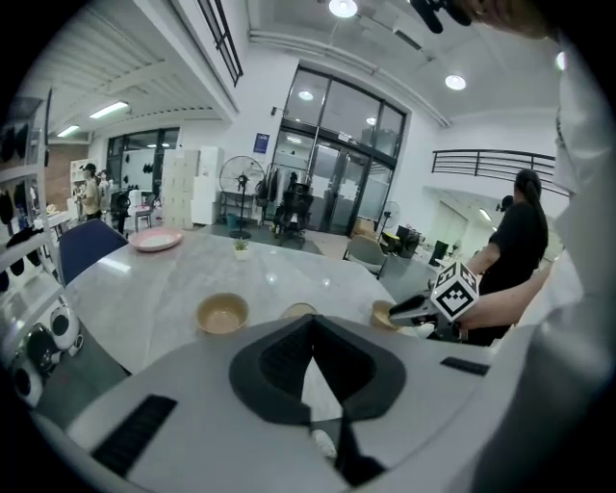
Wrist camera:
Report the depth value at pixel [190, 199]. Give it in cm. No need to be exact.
258
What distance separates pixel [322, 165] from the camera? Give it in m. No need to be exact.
3.59
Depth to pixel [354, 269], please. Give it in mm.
717
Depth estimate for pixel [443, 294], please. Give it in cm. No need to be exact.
20
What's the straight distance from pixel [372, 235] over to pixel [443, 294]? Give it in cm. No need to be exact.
385
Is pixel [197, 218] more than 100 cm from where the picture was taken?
Yep.
